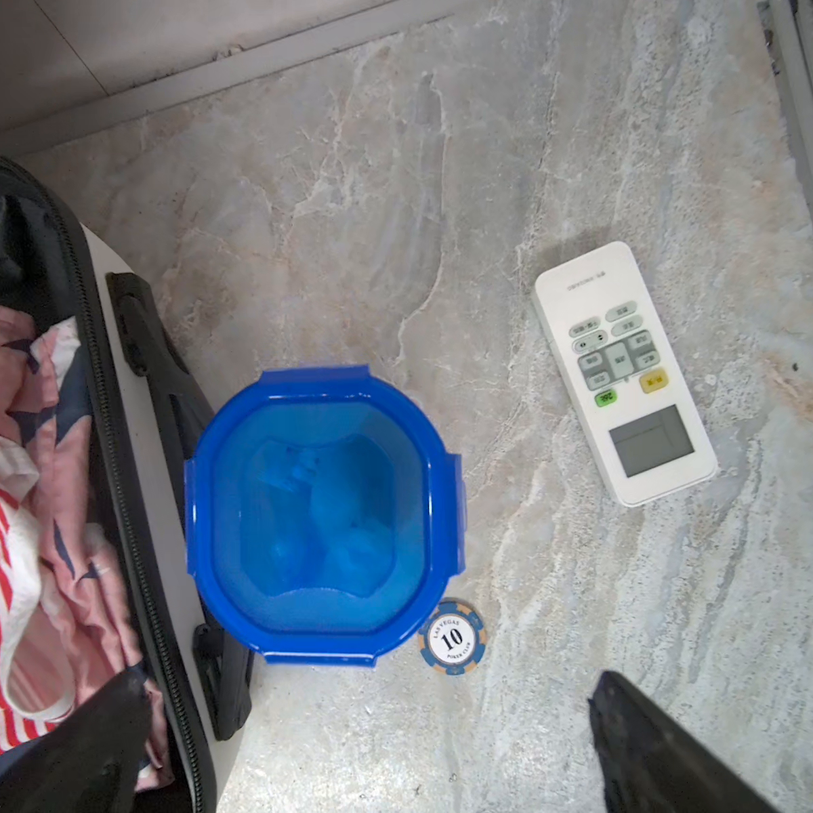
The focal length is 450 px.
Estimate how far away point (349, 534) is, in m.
0.153
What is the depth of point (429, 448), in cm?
13.5
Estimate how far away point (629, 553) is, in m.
0.265
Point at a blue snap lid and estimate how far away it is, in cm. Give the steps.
Position in the image: (320, 554)
Edge pixels: (187, 518), (464, 514)
Apparent size = sqrt((464 - 187)**2 + (518 - 514)**2) = 277 px
True size ~ 8.5 cm
Depth = focal length * true size / apparent size = 450 * 8.5 / 277 = 13.8 cm
